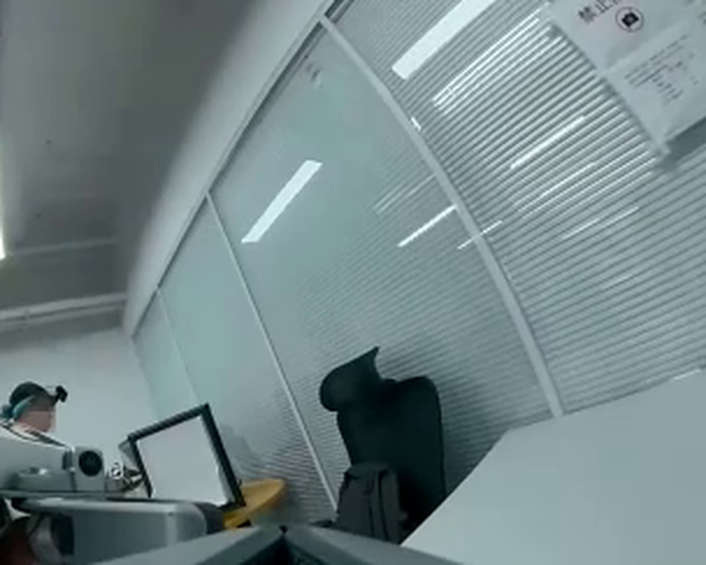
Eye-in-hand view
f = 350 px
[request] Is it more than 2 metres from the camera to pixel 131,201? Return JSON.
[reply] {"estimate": true}
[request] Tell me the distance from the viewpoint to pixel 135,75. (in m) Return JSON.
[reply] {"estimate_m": 2.33}
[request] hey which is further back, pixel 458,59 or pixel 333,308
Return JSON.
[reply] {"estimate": "pixel 333,308"}
